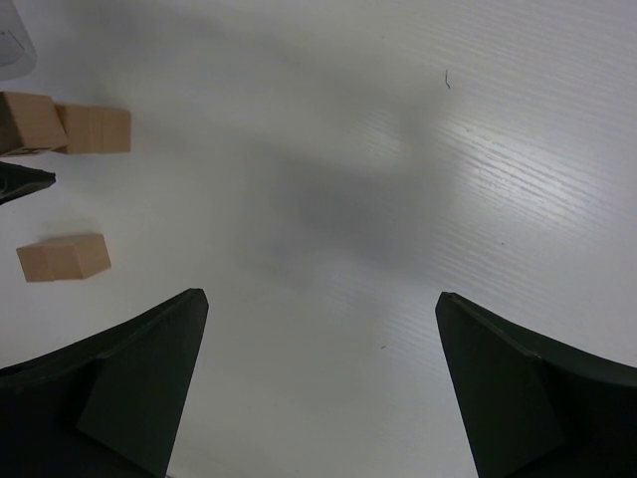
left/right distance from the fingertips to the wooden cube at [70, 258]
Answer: 19.7 cm left
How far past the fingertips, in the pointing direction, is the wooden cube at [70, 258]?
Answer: 11.2 cm
